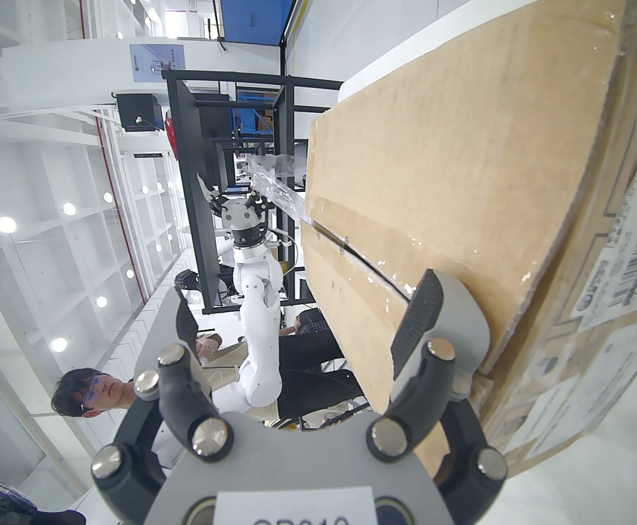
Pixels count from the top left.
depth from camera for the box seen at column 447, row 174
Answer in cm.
The estimated depth of the box seen at column 447, row 174 from the camera is 10.0 centimetres.
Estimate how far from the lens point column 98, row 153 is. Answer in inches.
Seen from the camera, point column 98, row 153 lies at a depth of 159.8 inches.
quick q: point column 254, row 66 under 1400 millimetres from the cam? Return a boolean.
False
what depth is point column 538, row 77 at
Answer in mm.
From the viewpoint of this photo, point column 538, row 77 is 62 millimetres away.
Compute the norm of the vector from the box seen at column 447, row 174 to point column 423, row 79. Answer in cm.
From the box seen at column 447, row 174 to point column 423, row 79 it is 5.1 centimetres.
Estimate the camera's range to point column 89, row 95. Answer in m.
Point column 89, row 95 has a depth from the camera of 2.758 metres.
